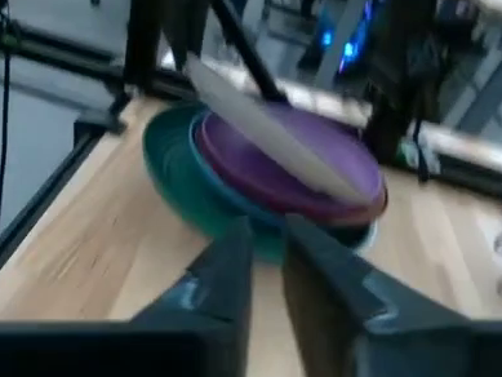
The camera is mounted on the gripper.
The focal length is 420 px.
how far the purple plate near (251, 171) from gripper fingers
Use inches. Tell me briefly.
Distance from the fingertips to the purple plate: 10.4 inches.
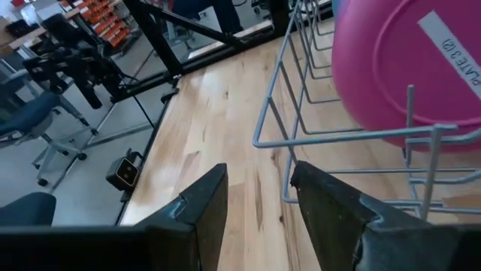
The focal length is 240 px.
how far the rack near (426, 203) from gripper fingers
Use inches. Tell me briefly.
Distance from the fingertips to the rack near (426, 203): 5.2 inches.
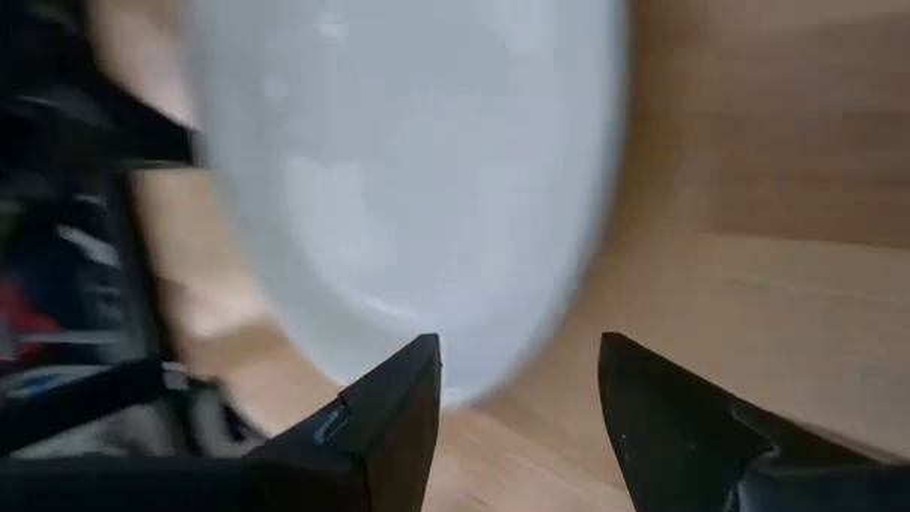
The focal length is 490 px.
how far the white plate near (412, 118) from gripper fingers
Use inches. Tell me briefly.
Distance from the fingertips to the white plate: 4.3 inches.
